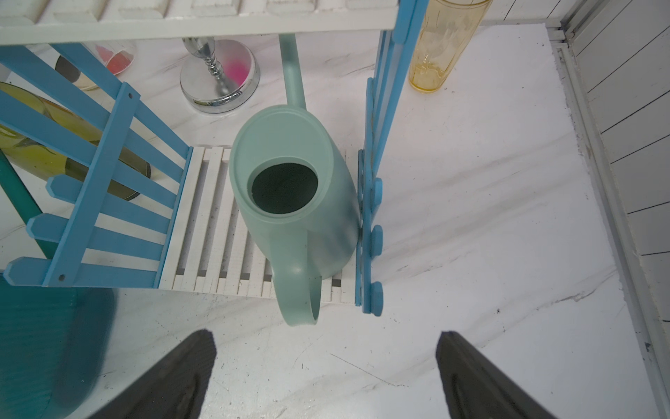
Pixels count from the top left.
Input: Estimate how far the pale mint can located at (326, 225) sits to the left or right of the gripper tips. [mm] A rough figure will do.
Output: 3mm left
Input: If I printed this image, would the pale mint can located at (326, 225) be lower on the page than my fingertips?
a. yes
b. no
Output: b
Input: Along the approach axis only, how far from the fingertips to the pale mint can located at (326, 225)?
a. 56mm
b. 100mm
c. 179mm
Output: b
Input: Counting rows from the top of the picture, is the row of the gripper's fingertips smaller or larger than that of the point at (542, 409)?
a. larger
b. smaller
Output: b
